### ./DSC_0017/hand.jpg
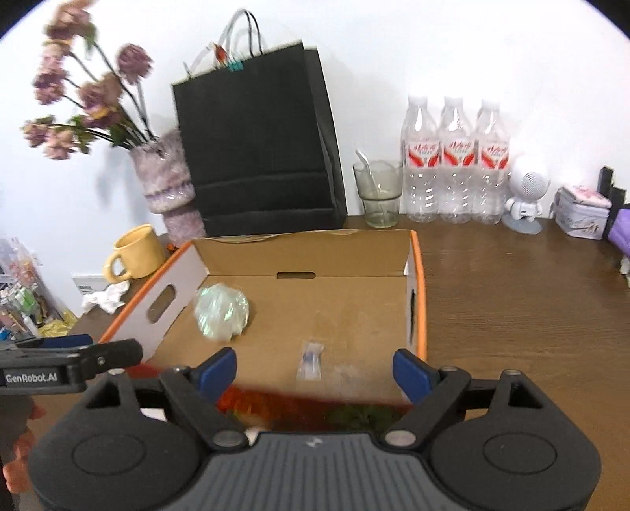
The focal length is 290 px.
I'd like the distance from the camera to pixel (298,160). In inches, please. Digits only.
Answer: 16.2
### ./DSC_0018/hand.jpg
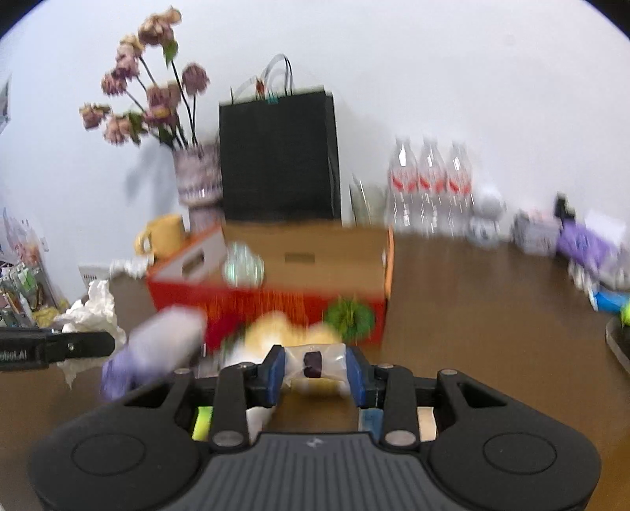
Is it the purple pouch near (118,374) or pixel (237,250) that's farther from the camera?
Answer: pixel (237,250)
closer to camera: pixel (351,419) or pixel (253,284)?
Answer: pixel (351,419)
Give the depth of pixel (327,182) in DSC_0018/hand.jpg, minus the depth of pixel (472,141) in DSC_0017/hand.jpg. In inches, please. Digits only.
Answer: 6.8
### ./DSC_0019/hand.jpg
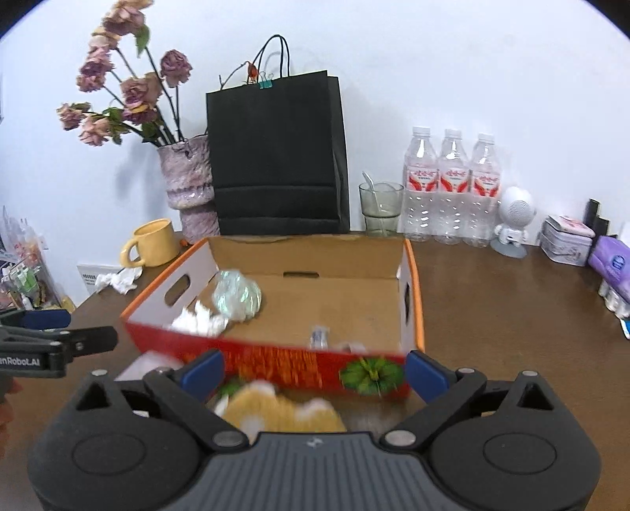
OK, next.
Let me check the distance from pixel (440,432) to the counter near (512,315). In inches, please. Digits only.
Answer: 15.1
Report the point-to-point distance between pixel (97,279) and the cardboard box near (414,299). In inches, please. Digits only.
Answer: 23.2
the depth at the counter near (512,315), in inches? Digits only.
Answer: 13.7
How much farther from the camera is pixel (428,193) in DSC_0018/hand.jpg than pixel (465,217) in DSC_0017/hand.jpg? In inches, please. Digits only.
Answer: 4.2
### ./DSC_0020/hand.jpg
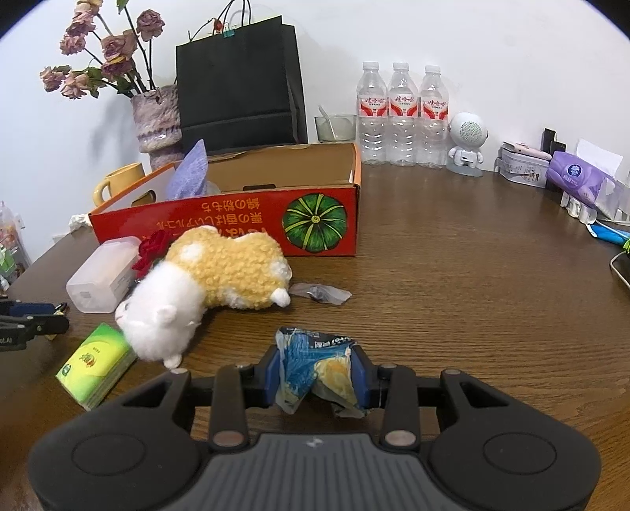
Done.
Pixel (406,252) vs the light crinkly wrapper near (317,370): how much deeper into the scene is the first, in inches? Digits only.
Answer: 6.4
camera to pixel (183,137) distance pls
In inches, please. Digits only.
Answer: 20.9
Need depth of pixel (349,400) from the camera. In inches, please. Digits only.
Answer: 4.6
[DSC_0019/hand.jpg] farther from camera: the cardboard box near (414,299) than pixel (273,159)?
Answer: nope
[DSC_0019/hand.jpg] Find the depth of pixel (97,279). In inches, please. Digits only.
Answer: 19.2
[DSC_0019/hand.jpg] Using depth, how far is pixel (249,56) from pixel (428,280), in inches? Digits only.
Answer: 22.5
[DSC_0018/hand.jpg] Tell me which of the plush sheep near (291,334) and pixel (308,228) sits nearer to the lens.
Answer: plush sheep near (291,334)
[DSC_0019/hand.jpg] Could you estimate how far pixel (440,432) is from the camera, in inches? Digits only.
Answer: 2.4
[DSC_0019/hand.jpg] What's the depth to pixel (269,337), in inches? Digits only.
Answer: 14.1
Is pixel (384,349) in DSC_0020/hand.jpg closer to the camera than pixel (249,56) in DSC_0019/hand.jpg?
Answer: yep
